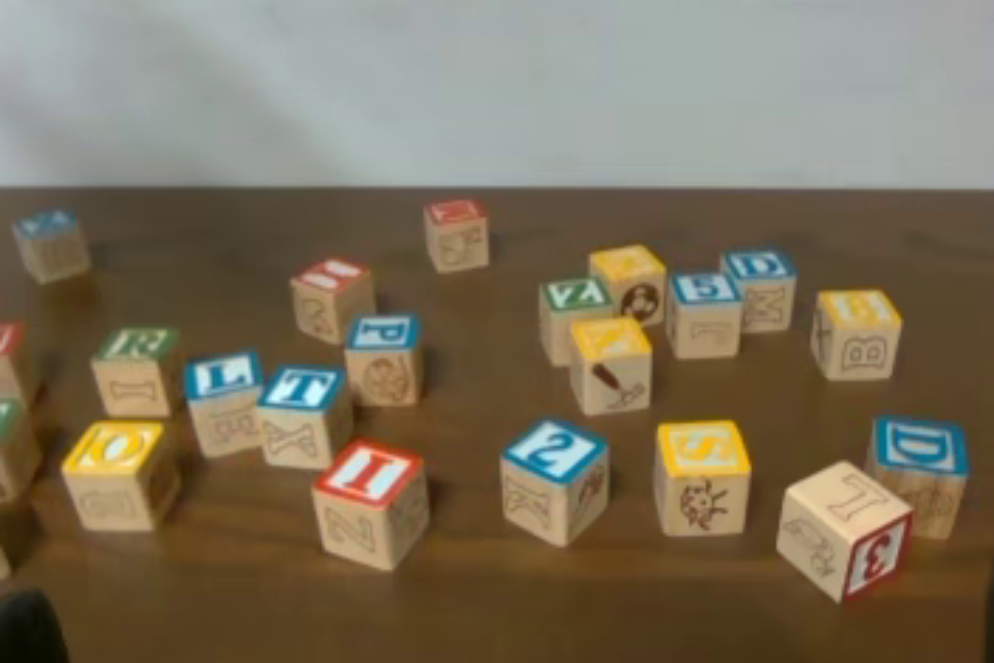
[request] Set the gripper width for the cube located at (845,520): how wide is it, in centimetres?
[reply] About 4.4 cm
[request] Compute the depth of the cube located at (845,520) in camera coordinates. Answer in centimetres.
[reply] About 29.6 cm
